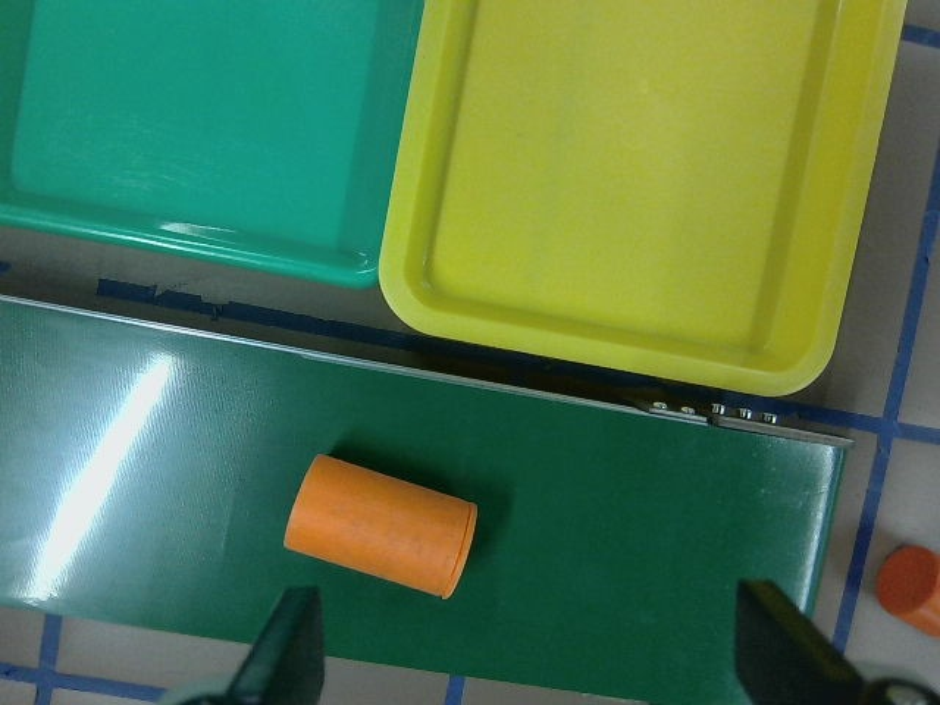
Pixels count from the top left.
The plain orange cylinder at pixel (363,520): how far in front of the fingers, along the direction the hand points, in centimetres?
About 15.2 centimetres, forward only.

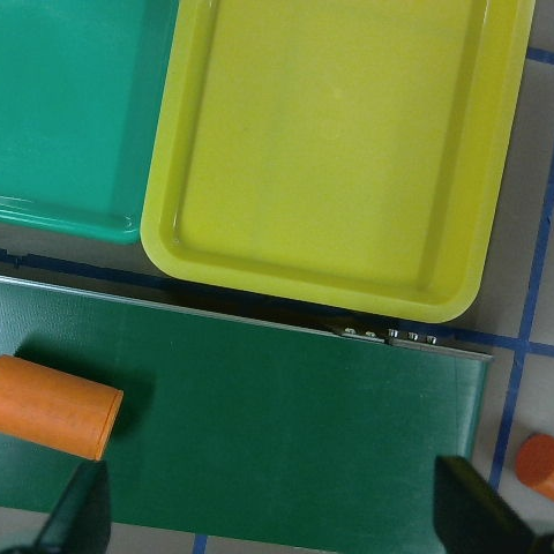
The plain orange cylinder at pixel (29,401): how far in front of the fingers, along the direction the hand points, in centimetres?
About 16.6 centimetres, forward only.

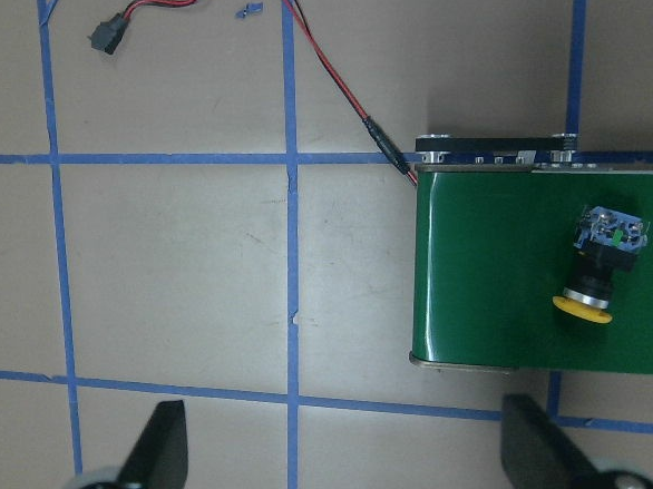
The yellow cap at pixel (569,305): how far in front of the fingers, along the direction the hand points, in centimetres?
About 20.9 centimetres, forward only.

